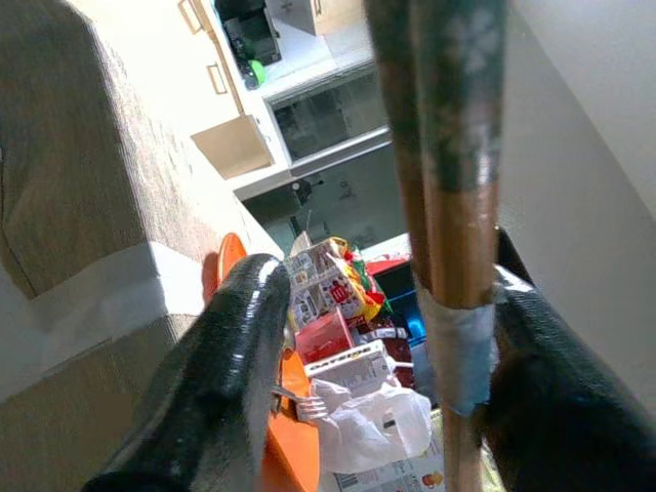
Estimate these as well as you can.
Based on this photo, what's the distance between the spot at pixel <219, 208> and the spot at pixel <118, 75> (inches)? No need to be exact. Around 8 in, point to point.
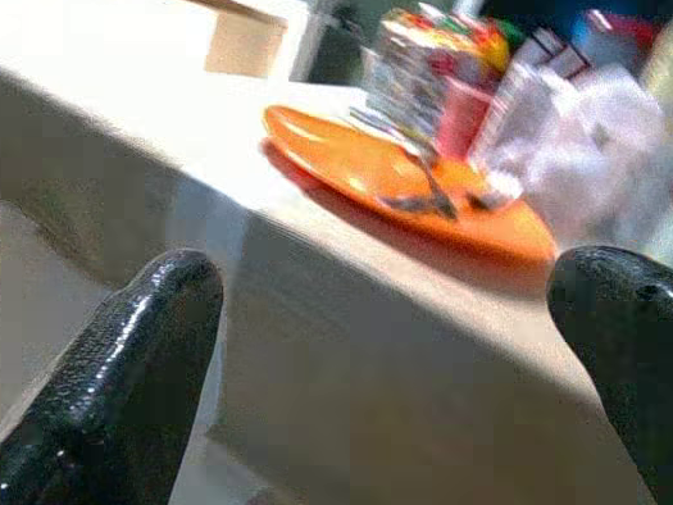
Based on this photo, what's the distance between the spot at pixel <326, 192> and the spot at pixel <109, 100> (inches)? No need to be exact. Around 6 in, point to point.
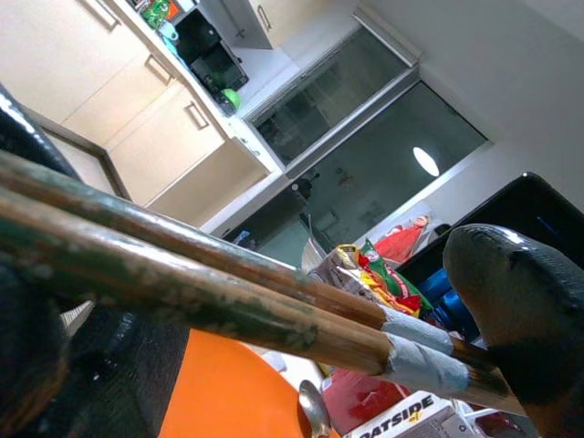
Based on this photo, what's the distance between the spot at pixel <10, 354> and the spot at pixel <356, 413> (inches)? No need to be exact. Around 16 in, point to point.
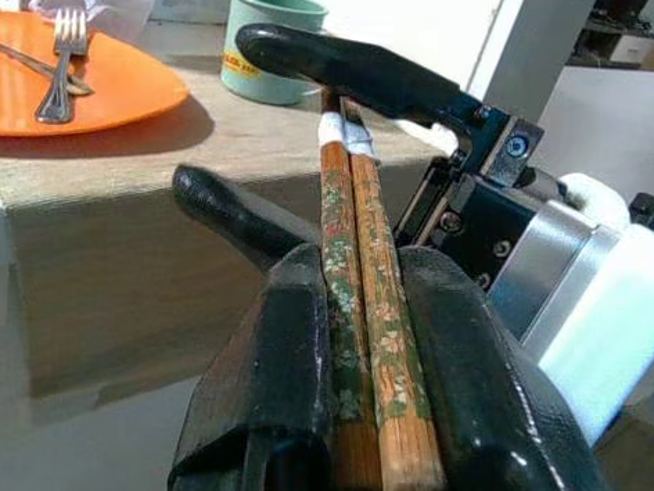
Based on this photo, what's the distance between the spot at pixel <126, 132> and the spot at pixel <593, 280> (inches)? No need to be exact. Around 13 in, point to point.
